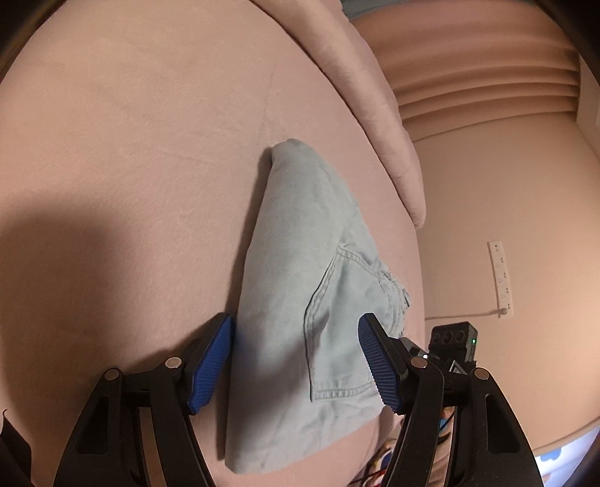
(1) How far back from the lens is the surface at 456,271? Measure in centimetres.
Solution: Maybe 100.0 centimetres.
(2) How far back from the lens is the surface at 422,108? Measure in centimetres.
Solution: Maybe 99.8 centimetres.
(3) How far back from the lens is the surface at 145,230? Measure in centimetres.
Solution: Maybe 8.3 centimetres.
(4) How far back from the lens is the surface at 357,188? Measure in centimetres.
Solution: Maybe 32.2 centimetres.
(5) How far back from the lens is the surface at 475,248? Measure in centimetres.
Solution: Maybe 95.5 centimetres.
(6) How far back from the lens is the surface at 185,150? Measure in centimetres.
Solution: Maybe 10.2 centimetres.
